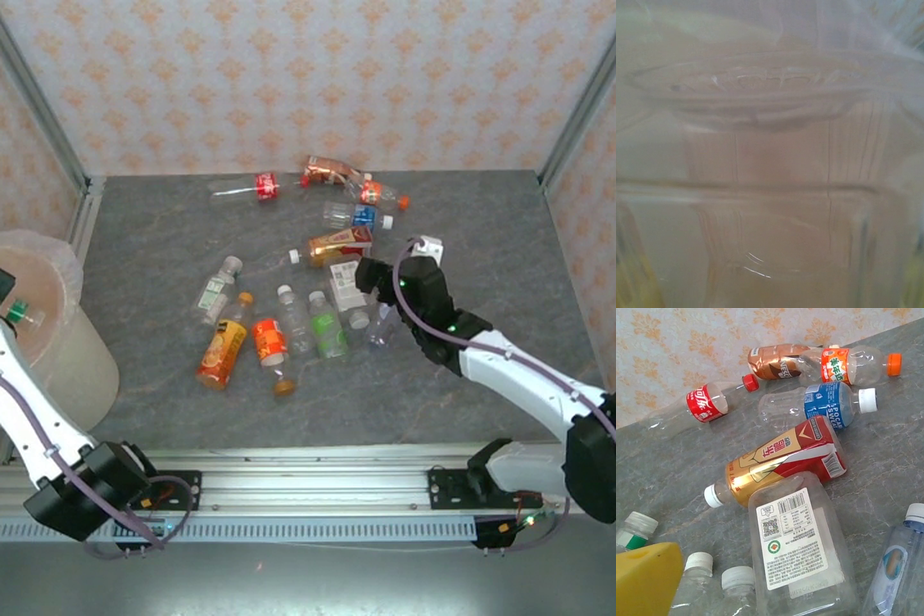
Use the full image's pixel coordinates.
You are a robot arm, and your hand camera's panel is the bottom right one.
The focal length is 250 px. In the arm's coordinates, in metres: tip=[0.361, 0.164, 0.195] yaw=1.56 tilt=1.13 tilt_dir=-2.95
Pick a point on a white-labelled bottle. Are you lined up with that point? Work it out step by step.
White-labelled bottle: pixel (794, 542)
Spot straight below the gripper: (881, 605)
Gap right in the image: about -0.065 m
Gap up in the image: about 0.050 m
Image right, in the arm's axes = (cos(yaw), sin(yaw)) = (cos(1.56), sin(1.56)) = (0.011, 1.000)
Image up, in the arm's axes = (-sin(yaw), cos(yaw)) = (-1.000, 0.011)
Move = gap right * image right + gap up * image up = -0.065 * (0.011, 1.000) + 0.050 * (-1.000, 0.011) = (-0.051, -0.064) m
Goal = tip + move = (0.361, 0.164) + (-0.051, -0.064) = (0.310, 0.100) m
Length of the move = sqrt((-0.051)^2 + (-0.064)^2) = 0.082 m
Lined up (within 0.02 m)? 0.082 >= 0.02, so no
